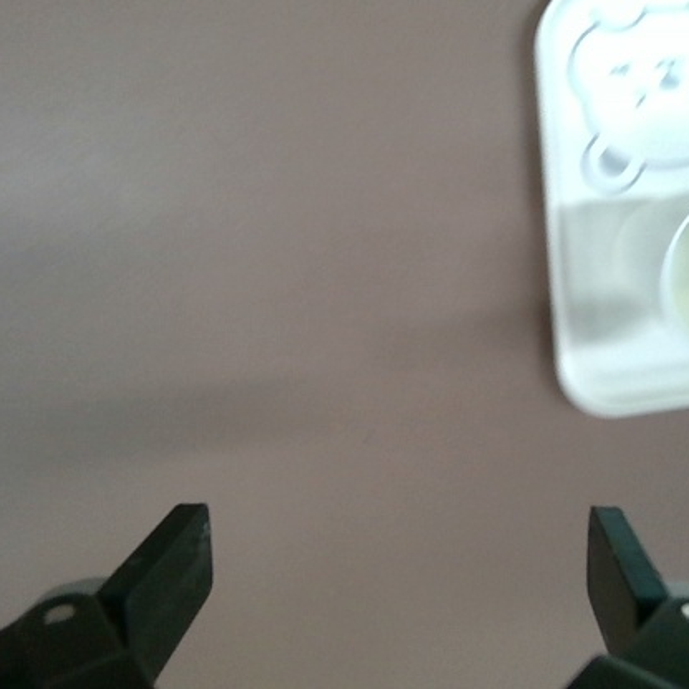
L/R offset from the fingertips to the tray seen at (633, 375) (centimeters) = right: 11.6
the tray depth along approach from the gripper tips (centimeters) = 18.6
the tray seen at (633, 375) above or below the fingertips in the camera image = above
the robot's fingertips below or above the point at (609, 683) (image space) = above
